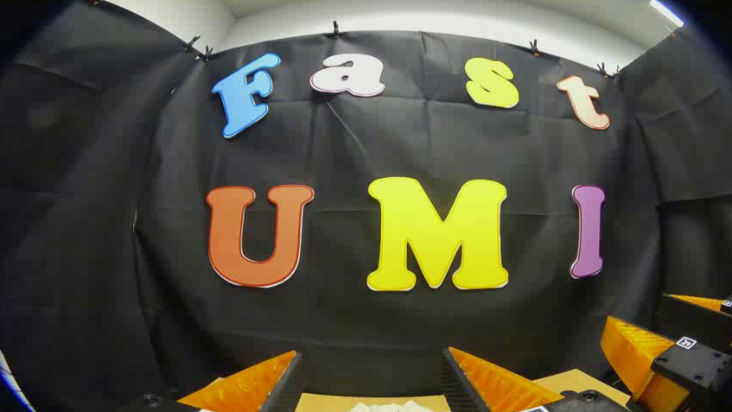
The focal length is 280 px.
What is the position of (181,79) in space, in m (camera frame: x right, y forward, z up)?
(-0.644, 0.719, 0.536)

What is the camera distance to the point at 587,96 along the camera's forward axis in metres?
0.675

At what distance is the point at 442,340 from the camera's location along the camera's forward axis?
1.798 ft

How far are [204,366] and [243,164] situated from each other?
26.04 inches

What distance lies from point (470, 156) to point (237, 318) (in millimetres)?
742

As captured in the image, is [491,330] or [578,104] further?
[578,104]

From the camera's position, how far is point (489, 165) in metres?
0.634

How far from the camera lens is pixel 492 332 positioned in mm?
544

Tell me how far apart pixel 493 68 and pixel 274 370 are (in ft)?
3.160

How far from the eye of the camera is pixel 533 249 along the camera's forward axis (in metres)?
0.578

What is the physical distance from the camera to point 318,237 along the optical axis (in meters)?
0.625

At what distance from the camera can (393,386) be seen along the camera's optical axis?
532 mm

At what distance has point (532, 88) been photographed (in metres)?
0.699

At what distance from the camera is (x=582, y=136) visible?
646 mm

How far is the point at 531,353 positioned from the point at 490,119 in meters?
0.718

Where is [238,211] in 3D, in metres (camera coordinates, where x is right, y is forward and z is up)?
(-0.328, 0.658, -0.007)

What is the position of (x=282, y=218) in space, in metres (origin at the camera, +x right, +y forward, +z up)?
(-0.202, 0.645, -0.030)

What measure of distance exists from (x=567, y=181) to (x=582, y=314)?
0.423 meters

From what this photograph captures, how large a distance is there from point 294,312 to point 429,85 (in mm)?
765

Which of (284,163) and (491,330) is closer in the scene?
(491,330)
